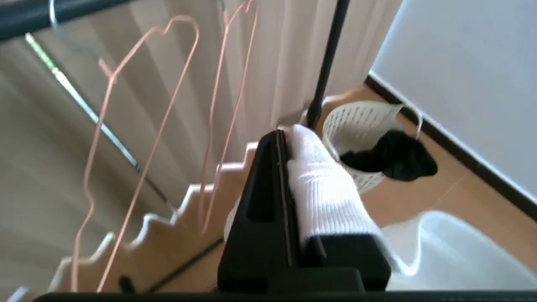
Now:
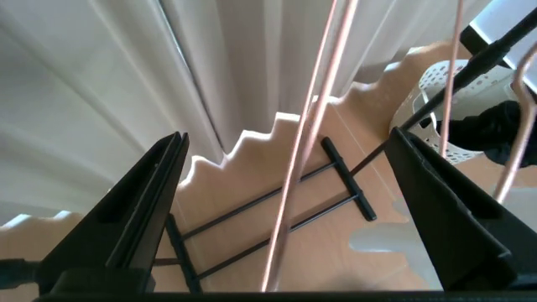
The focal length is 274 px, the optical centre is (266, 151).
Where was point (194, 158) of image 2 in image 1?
[146, 216]
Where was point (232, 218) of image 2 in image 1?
[185, 268]
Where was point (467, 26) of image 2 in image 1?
[367, 75]
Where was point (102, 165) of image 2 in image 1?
[52, 236]
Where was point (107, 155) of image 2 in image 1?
[56, 226]
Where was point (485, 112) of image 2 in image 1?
[379, 140]
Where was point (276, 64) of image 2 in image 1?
[202, 126]
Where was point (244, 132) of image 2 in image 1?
[191, 185]
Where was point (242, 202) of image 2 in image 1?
[193, 252]
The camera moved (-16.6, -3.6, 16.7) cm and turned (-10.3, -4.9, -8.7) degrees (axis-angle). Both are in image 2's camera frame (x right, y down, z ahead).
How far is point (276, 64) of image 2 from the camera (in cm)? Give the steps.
Same point in image 1: (202, 126)
Lens distortion: small
Corrected for the turn = (202, 126) rotated by (10.3, 4.9, 8.7) degrees = (233, 68)
Disparity in x = 233 - 276 = -43 px
Pixels from centre = 233 - 266 = -33 px
Depth = (focal length * move right - pixels from centre * move ahead) / disparity = (274 * (-16.6) - (-33) * 16.7) / (-43) = (-4548.4 - (-551.1)) / (-43) = -3997.3 / (-43) = 93.0 cm
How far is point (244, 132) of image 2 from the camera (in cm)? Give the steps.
Same point in image 1: (191, 185)
Lens distortion: small
Corrected for the turn = (191, 185) rotated by (10.3, 4.9, 8.7) degrees = (215, 126)
Disparity in x = 215 - 244 = -29 px
Pixels from centre = 215 - 266 = -51 px
Depth = (focal length * move right - pixels from centre * move ahead) / disparity = (274 * (-16.6) - (-51) * 16.7) / (-29) = (-4548.4 - (-851.7)) / (-29) = -3696.7 / (-29) = 127.5 cm
